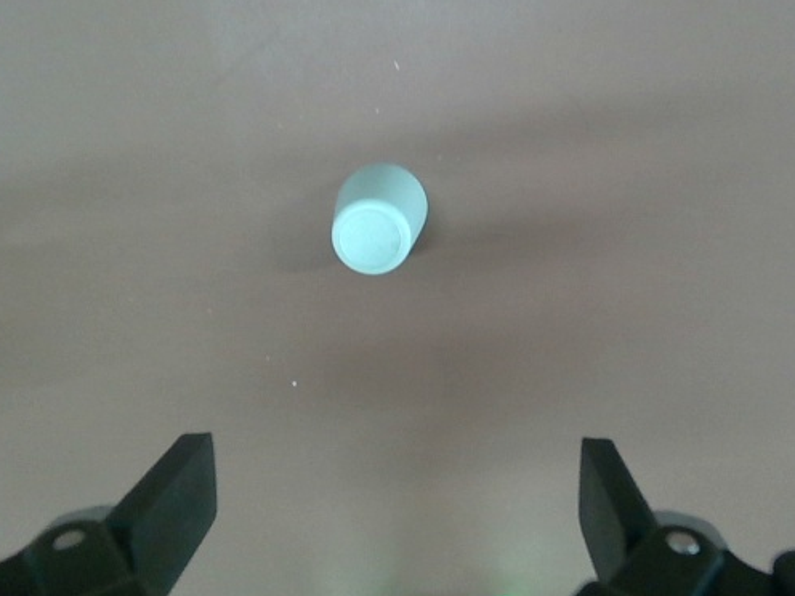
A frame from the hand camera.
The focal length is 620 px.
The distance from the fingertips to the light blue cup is 29 centimetres.
